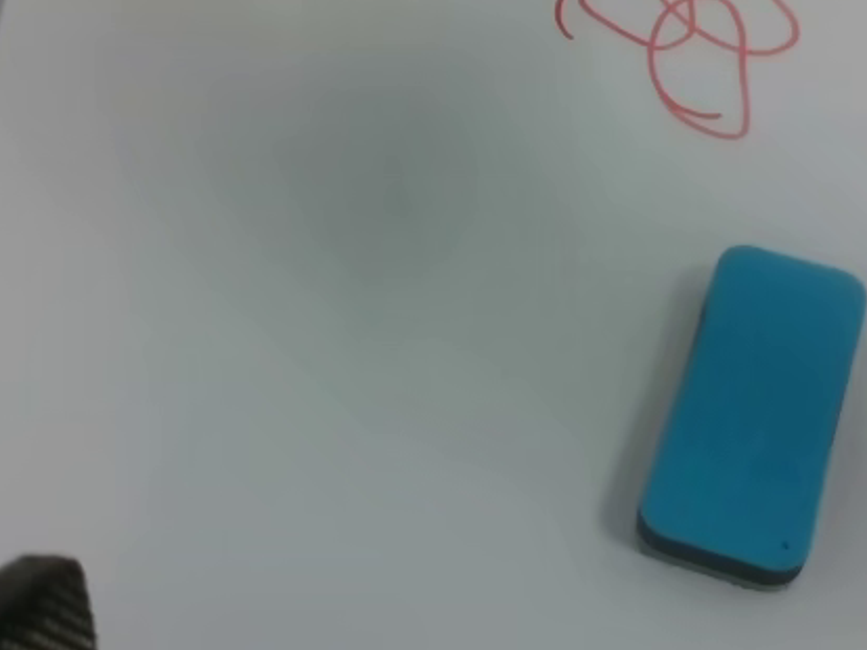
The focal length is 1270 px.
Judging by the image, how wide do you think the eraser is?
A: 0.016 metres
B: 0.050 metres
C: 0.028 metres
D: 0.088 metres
B
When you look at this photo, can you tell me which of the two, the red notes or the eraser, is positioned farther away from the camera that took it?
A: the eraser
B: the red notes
B
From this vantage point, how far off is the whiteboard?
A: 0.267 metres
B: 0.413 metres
B
